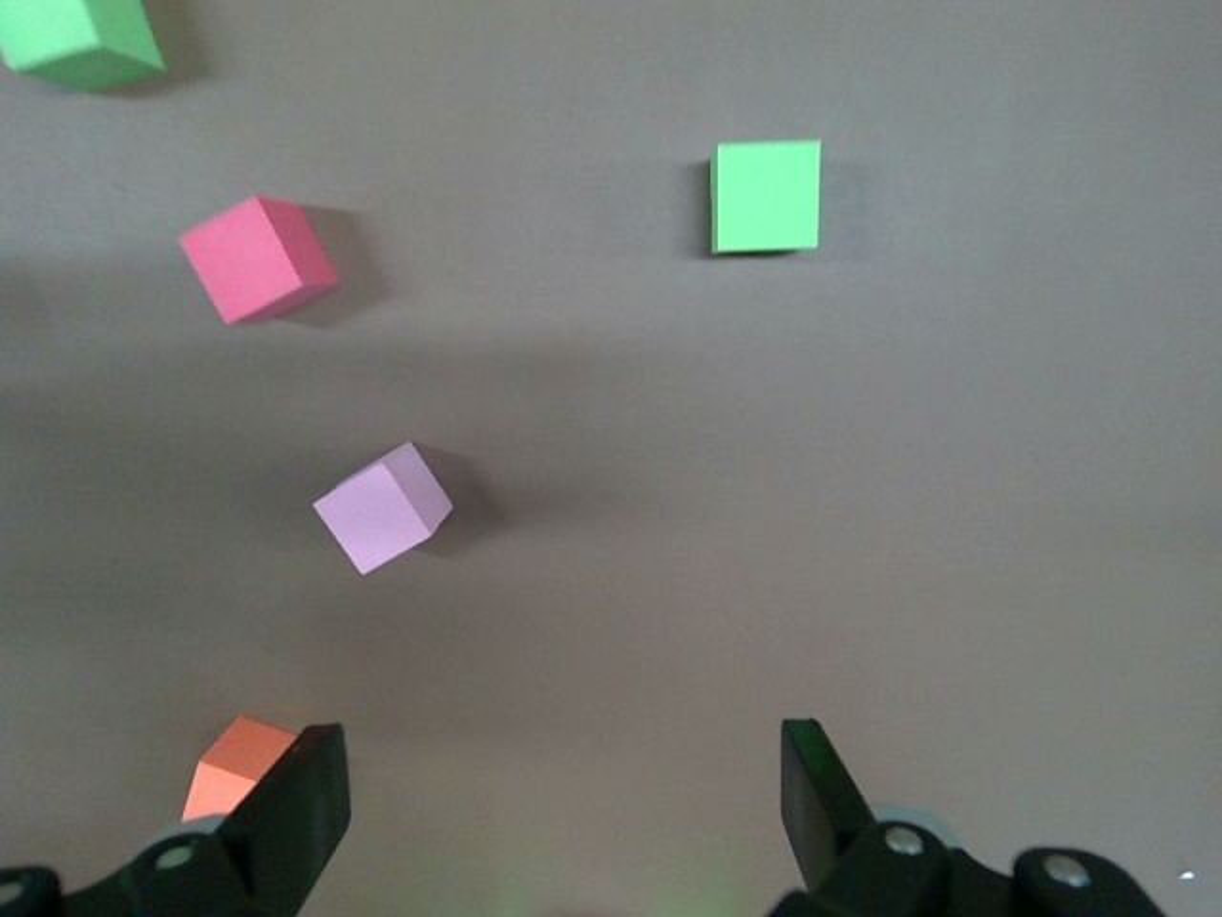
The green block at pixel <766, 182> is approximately 0.061 meters in width.
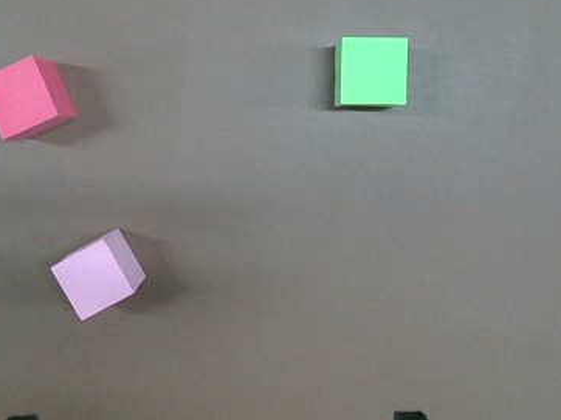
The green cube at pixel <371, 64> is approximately 0.064 meters in width.
